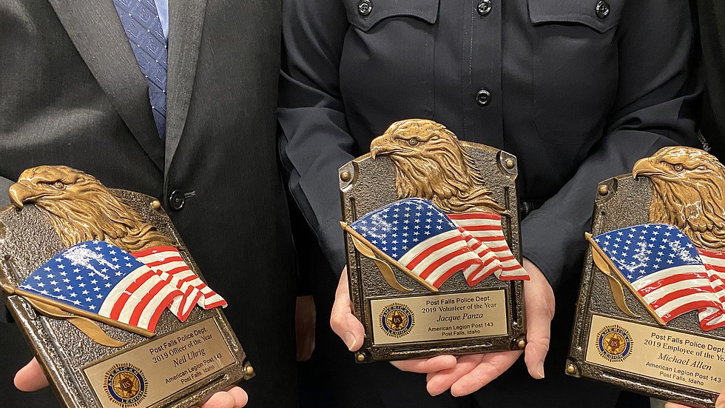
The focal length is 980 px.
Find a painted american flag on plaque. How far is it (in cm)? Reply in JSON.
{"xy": [121, 283], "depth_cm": 107.3}
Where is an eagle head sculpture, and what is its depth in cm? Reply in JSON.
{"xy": [83, 209], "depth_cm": 108.4}
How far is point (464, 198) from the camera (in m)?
1.163
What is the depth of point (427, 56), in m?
1.251
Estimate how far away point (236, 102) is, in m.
1.249
